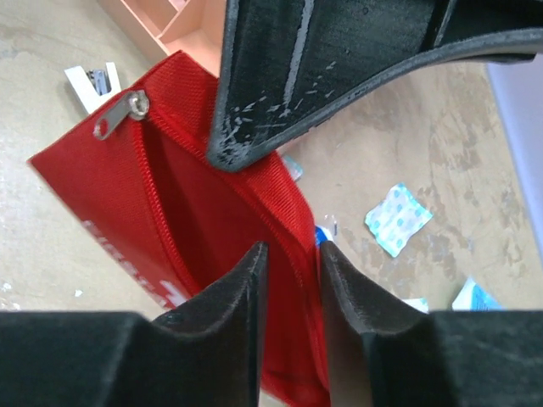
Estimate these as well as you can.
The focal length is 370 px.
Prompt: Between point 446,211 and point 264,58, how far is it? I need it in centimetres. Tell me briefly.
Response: It comes to 44.3 centimeters.

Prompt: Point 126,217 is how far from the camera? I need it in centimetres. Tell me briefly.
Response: Its depth is about 14.8 centimeters.

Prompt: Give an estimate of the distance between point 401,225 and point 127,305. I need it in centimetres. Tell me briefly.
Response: The distance is about 31.8 centimeters.

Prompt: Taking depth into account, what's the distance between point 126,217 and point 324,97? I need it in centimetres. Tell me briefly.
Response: Straight line: 8.8 centimeters.

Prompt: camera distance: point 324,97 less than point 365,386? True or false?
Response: false

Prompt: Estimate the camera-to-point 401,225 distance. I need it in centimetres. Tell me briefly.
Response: 45.0 centimeters.

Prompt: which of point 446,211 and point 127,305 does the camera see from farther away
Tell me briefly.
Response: Point 446,211 is farther.

